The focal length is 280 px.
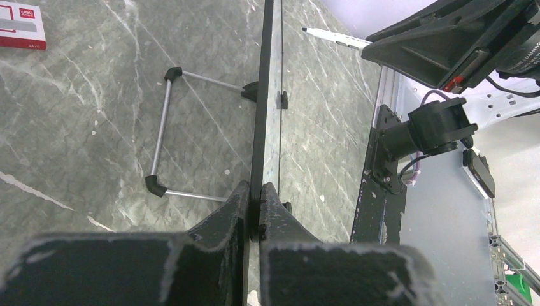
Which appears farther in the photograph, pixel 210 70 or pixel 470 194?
pixel 470 194

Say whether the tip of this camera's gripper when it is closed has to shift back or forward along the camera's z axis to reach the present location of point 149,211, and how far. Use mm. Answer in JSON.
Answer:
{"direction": "forward", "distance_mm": 122}

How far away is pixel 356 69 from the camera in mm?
599

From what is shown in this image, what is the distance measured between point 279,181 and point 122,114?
0.679ft

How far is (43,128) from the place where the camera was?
0.791ft

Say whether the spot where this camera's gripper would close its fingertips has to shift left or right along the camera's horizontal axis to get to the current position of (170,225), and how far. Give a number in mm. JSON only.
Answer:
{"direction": "left", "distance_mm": 94}

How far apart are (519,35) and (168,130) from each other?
0.323m

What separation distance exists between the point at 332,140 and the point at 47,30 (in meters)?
0.397

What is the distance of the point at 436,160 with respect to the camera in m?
0.685

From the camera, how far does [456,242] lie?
618 mm

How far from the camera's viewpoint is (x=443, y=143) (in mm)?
442

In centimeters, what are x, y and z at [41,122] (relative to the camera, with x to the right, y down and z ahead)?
(-20.3, -2.9, 24.2)

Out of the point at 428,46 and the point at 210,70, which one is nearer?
the point at 428,46

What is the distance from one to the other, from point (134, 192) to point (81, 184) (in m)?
0.045

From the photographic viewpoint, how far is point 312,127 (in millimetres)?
453

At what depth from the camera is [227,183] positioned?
0.330 m

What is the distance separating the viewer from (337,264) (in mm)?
32

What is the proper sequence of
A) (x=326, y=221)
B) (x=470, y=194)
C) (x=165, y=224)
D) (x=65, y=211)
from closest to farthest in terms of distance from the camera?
(x=65, y=211) < (x=165, y=224) < (x=326, y=221) < (x=470, y=194)

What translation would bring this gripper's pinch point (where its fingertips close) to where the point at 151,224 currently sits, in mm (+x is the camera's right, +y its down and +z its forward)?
(-109, 50, 119)

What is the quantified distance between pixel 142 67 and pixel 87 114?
0.084 metres

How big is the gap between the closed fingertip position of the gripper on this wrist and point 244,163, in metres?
0.207

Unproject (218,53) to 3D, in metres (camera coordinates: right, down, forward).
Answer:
(-0.071, -0.143, 0.386)

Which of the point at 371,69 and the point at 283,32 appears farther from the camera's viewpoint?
the point at 371,69

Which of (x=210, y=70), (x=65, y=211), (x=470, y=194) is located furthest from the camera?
(x=470, y=194)

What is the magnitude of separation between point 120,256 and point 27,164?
0.268m

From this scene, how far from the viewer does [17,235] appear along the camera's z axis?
0.211 meters

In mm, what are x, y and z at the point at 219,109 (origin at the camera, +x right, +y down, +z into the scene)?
(-65, -59, 357)
